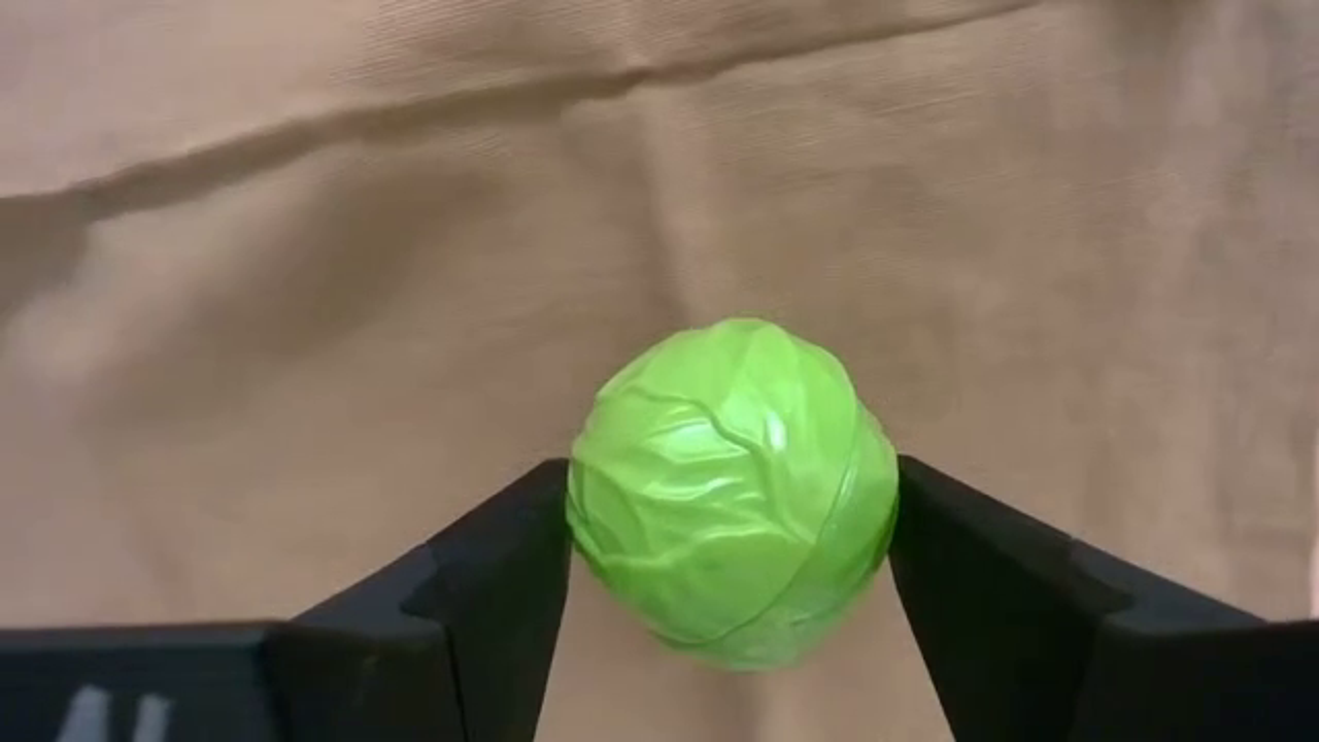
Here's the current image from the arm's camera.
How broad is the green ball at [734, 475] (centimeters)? 4.7 cm.
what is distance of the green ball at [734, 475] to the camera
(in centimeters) 8.7 cm.
